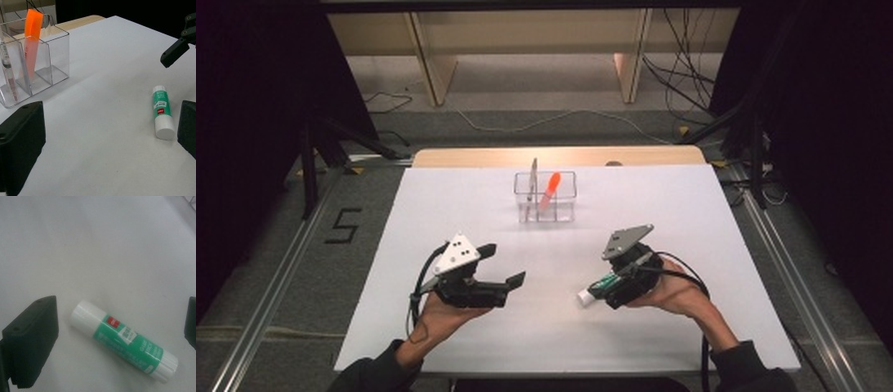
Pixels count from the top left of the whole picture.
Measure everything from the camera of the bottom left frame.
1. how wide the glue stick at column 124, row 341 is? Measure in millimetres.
24 mm
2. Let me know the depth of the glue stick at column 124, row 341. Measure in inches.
5.7 in
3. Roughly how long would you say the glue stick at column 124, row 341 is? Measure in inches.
3.7 in
